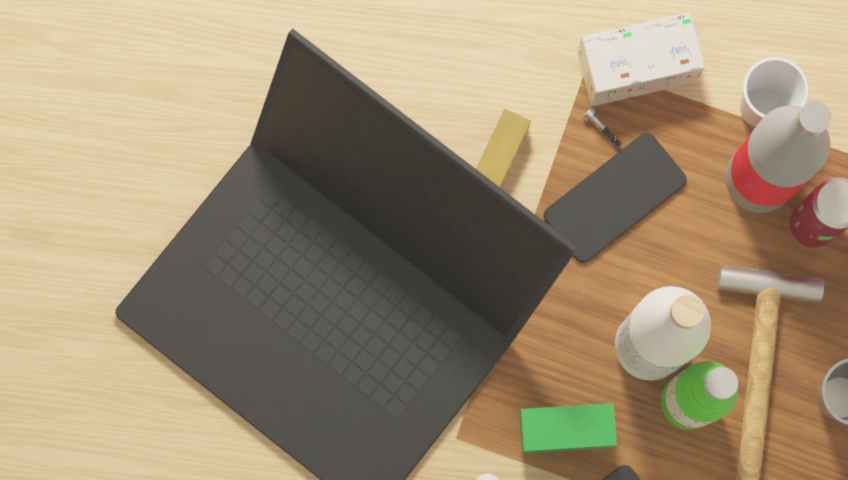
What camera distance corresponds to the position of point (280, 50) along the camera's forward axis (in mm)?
2113

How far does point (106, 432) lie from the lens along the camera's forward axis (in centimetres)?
204.7

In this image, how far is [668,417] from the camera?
80.15 inches

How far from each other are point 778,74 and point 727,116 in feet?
0.253

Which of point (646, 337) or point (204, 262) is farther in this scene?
point (204, 262)

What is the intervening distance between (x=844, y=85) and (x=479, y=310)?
1.563 feet

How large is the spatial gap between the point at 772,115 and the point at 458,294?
0.384m

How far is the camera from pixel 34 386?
205.4 cm

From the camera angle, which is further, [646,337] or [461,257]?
[461,257]

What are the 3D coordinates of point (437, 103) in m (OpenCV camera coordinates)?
(0.015, -0.150, 2.104)

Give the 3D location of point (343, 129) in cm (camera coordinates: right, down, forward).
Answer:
(-8.2, -11.3, 195.6)

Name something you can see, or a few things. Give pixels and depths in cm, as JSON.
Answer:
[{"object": "bolt", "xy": [601, 126], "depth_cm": 208.8}, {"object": "hammer", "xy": [762, 349], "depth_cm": 203.5}]

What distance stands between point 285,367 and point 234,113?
287 millimetres

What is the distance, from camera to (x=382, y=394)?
204.0 cm

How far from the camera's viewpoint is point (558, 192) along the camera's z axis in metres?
2.088

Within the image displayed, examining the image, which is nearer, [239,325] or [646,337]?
[646,337]

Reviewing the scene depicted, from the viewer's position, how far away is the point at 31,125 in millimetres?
2100

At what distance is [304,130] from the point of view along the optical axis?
200.1 cm
